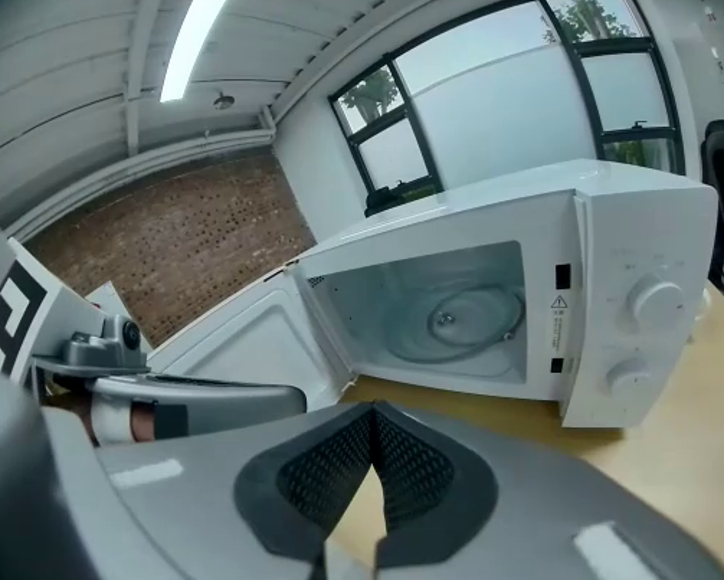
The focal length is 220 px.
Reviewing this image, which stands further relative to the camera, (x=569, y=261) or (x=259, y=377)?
(x=259, y=377)

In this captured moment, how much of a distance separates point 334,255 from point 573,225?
0.237 m

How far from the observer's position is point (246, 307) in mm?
269

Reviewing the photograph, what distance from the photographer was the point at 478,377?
23.8 centimetres

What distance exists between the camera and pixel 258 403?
0.345 feet

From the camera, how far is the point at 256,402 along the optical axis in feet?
0.343

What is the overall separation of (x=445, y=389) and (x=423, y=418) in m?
0.225

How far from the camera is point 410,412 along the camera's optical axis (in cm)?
8.9

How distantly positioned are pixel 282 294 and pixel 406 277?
0.315m

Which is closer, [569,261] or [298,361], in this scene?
[569,261]

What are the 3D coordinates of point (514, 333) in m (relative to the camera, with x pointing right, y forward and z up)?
(0.220, 0.268, -0.061)

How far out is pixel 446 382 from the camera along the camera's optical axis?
0.870ft

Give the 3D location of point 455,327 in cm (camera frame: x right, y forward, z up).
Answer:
(15.8, 34.4, -6.3)

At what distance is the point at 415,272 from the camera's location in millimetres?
507

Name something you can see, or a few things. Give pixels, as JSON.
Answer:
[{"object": "glass turntable plate", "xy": [468, 317]}]

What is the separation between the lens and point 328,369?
0.348 meters

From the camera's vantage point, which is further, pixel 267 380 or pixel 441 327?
pixel 441 327
